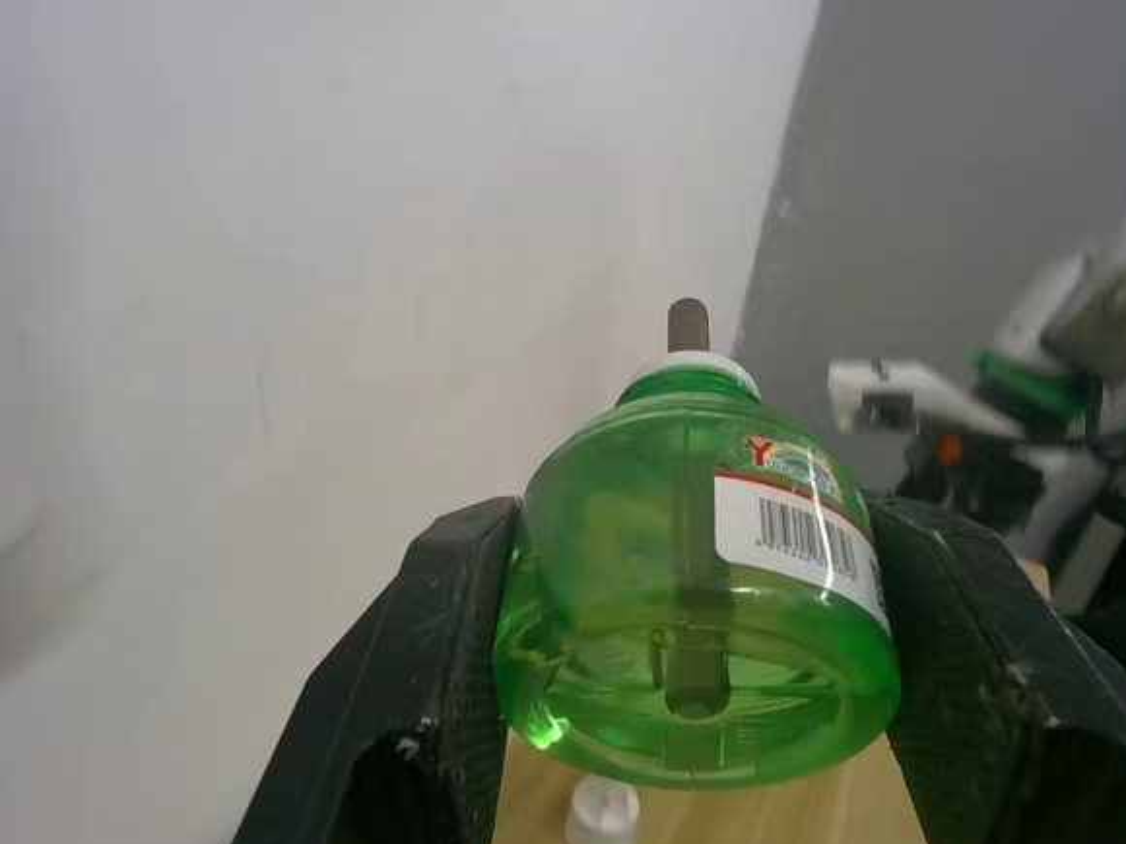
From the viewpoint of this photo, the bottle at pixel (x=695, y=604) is 7 cm away.
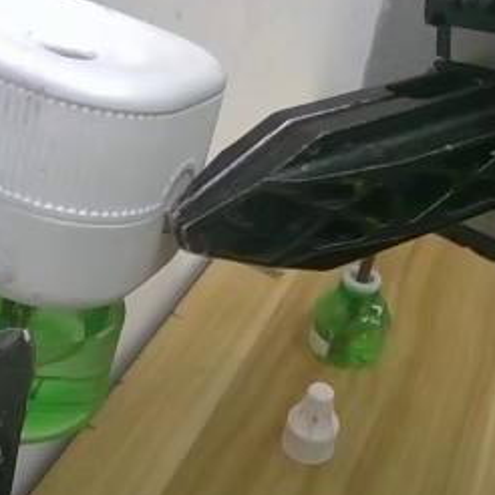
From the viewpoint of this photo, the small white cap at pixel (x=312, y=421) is 38 cm away.
